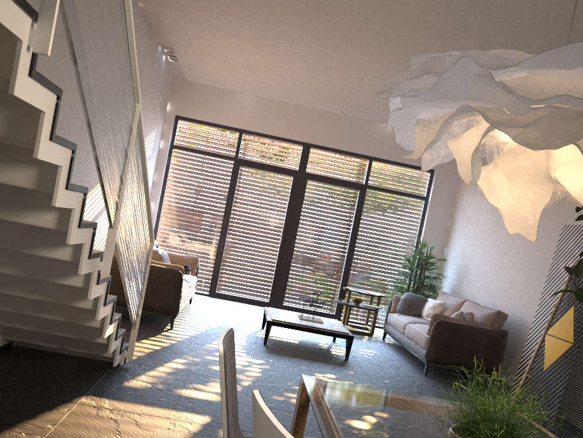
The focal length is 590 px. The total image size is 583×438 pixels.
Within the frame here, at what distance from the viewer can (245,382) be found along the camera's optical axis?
5.00 m

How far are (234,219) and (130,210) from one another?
6.46 meters

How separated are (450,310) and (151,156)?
5.09m

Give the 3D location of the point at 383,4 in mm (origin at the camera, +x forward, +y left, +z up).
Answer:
(5214, -795, 1841)

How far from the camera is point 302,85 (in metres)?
8.48

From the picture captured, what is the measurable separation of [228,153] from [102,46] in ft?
25.2

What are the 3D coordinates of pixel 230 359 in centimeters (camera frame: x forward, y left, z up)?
(222, 23, -53)

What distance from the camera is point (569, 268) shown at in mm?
5126

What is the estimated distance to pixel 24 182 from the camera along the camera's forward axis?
251cm

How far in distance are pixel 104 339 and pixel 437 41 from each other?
4.10 metres

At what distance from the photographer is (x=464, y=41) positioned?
18.6ft

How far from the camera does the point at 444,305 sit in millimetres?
8299

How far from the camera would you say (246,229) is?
1020cm

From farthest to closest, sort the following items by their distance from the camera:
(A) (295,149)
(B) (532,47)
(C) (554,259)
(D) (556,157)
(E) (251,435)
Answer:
(A) (295,149) → (C) (554,259) → (B) (532,47) → (E) (251,435) → (D) (556,157)

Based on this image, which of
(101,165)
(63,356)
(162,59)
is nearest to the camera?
(101,165)

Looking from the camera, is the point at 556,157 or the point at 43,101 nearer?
the point at 556,157

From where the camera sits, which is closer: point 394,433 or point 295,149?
point 394,433

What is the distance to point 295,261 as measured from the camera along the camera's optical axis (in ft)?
33.7

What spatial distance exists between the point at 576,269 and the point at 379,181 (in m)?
5.59

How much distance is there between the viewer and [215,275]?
33.1 ft

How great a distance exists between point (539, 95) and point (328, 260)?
8.83 meters

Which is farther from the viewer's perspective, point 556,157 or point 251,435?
point 251,435

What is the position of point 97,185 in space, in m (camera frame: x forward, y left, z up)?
(6.48, 2.12, 0.36)
